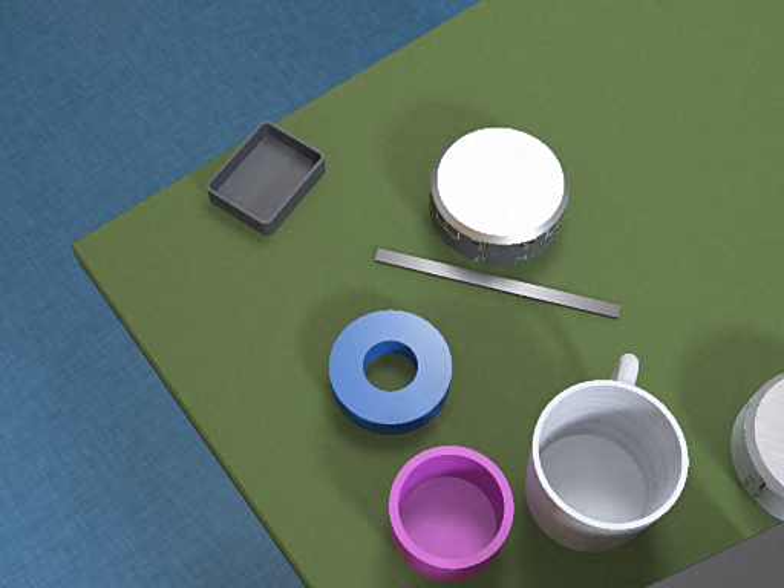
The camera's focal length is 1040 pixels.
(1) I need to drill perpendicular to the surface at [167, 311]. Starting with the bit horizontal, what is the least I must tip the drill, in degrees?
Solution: 90
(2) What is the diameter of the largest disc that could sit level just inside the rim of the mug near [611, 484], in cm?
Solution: 7
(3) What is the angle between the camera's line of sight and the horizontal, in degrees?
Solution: 64
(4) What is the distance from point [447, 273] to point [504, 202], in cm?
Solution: 6
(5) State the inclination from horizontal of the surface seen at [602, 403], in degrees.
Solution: 87
